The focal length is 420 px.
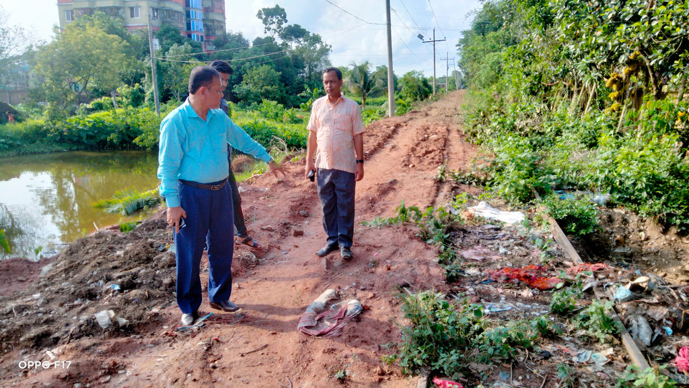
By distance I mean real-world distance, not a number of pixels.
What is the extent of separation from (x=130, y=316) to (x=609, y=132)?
757cm

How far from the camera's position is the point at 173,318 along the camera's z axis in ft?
11.4

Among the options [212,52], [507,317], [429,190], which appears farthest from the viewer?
[212,52]

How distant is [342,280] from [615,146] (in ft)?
17.1

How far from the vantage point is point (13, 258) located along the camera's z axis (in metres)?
5.84

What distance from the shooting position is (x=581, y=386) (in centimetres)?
242

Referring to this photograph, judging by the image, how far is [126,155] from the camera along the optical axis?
2088 centimetres

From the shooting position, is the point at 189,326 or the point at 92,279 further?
the point at 92,279

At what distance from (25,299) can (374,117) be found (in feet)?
66.2

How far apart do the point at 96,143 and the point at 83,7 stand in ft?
99.0

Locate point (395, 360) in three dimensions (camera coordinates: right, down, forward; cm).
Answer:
(33, 105, 268)

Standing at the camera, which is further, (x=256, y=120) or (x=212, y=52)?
(x=212, y=52)

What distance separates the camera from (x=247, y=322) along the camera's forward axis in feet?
10.9

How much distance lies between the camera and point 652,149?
5590 mm

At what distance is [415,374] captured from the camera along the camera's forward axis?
256cm

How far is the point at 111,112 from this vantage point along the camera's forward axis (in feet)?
76.0

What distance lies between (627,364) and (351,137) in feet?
9.05

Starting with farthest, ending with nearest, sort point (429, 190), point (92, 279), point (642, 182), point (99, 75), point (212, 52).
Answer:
point (212, 52) → point (99, 75) → point (429, 190) → point (642, 182) → point (92, 279)

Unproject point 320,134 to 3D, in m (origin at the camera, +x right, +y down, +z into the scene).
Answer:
(-0.23, -0.58, 4.15)

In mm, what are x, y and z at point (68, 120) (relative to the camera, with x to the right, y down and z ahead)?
(-14642, -3870, 22422)

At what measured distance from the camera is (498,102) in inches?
563

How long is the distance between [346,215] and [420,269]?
88 centimetres
